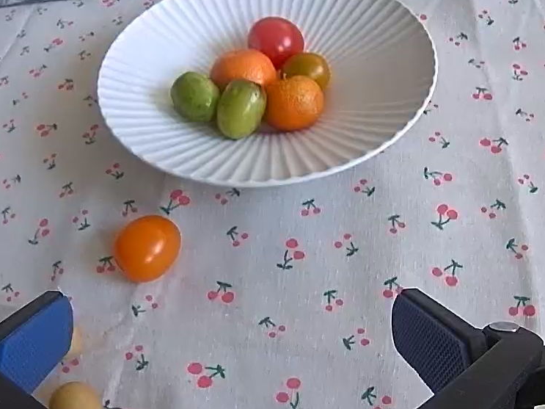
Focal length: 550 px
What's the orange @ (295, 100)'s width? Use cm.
Edge to edge, the orange @ (295, 100) spans 3.4 cm.
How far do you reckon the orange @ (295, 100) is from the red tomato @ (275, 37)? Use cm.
In the real scene, the orange @ (295, 100) and the red tomato @ (275, 37) are separated by 6.3 cm, point to point.
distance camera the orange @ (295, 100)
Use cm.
The camera is separated from the orange @ (295, 100) by 31.6 cm.
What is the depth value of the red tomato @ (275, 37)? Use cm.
Along the camera's viewing axis, the red tomato @ (275, 37) is 35.7 cm out.
